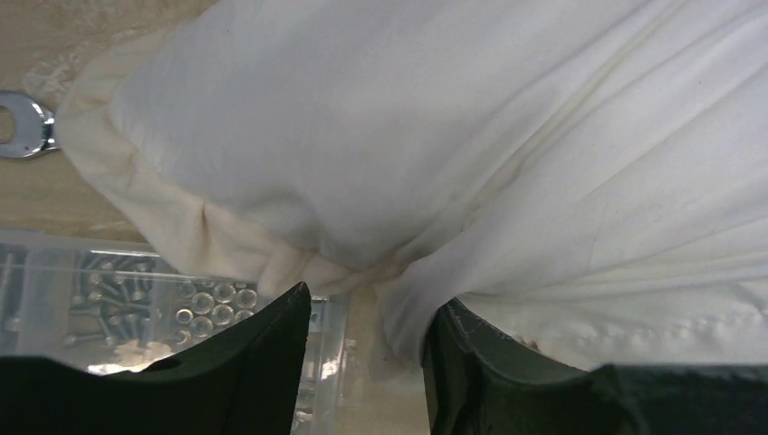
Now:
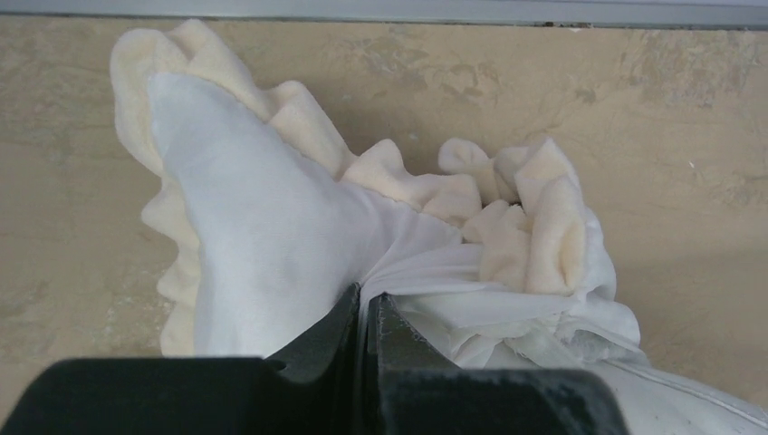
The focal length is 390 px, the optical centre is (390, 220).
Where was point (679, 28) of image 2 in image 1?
out of view
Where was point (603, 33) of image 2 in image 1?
out of view
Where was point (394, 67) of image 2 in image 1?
out of view
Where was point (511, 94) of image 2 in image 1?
out of view
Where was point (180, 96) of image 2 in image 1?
out of view
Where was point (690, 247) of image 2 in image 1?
out of view
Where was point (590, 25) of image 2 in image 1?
out of view
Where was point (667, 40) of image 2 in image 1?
out of view
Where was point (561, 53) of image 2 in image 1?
out of view
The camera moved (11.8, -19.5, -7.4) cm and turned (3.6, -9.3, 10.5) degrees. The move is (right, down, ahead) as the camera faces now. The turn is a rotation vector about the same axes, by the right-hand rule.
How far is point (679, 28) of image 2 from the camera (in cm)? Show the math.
In image 1: out of view, so can't triangulate
Depth by eye ≈ 40.9 cm
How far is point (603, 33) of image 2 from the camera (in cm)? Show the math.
In image 1: out of view, so can't triangulate
Depth by eye ≈ 39.5 cm
